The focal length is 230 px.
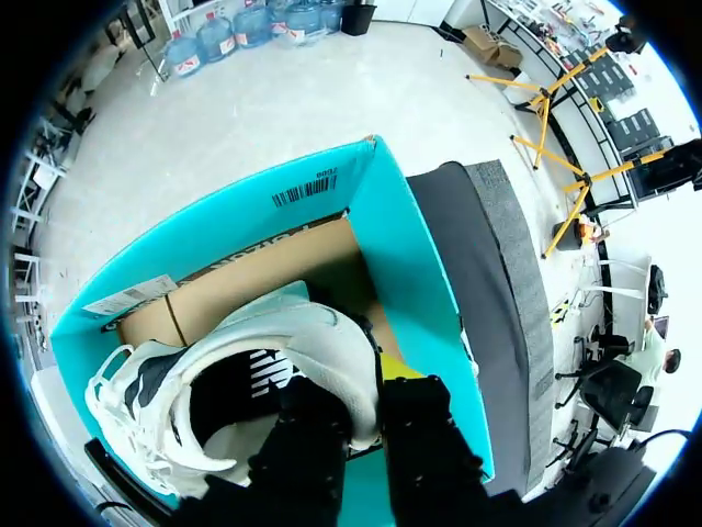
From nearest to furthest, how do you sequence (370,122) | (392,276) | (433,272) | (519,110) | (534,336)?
(433,272), (392,276), (534,336), (370,122), (519,110)

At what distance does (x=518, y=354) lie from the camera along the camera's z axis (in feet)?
0.997

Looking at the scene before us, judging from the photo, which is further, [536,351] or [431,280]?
[536,351]

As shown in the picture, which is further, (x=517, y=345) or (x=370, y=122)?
(x=370, y=122)

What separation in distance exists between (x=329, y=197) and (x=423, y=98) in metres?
1.571

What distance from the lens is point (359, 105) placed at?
1.112 meters

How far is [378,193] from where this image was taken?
14.1 cm

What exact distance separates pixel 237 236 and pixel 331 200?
8.1 cm

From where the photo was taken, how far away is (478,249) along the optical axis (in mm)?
297

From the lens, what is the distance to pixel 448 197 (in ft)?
0.967

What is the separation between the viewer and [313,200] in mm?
157

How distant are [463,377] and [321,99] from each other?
147.1cm

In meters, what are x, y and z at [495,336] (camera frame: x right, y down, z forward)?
(0.192, 0.098, 0.295)

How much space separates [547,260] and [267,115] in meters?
2.072

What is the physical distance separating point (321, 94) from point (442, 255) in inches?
53.16

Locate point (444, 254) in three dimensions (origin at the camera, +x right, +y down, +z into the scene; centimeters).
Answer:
(10.2, -2.1, 28.7)

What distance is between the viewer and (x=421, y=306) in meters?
0.152

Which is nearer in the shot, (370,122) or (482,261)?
(482,261)

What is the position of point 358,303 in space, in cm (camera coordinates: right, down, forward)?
(-0.9, 3.7, 25.4)

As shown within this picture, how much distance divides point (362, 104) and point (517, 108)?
1.540m

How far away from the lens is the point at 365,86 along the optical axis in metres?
1.131

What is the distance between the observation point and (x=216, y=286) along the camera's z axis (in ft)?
0.741

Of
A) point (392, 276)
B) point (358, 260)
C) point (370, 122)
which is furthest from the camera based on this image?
point (370, 122)
